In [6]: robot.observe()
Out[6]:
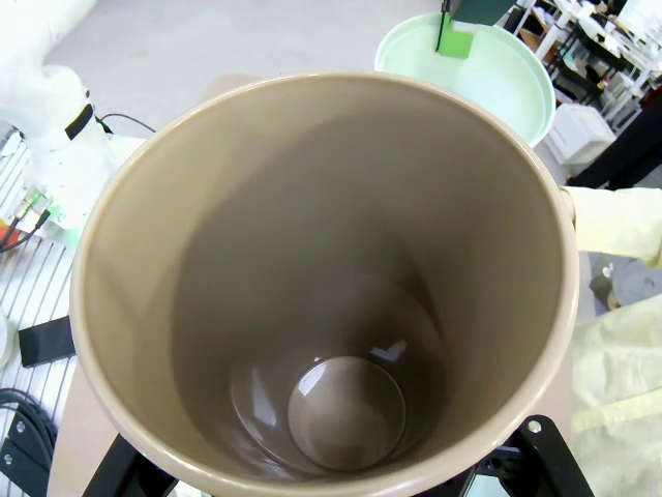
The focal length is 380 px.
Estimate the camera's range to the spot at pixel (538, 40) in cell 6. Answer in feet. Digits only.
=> 7.3
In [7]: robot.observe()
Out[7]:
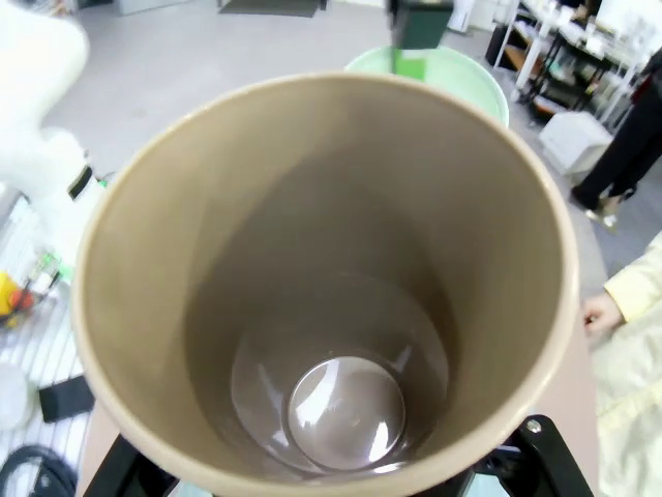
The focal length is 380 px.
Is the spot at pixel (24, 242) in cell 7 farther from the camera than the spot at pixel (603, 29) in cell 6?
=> no
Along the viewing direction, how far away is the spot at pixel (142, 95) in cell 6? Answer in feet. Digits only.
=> 5.2
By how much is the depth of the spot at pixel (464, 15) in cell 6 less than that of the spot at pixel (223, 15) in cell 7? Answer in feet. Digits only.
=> 8.4
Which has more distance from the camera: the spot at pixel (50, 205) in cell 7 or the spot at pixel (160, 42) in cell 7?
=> spot at pixel (160, 42) in cell 7
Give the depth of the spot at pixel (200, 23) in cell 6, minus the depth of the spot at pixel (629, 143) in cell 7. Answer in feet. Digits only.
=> 1.5
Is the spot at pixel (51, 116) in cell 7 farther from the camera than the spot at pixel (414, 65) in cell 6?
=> yes
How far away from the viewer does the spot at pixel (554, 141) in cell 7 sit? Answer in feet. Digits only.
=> 6.3
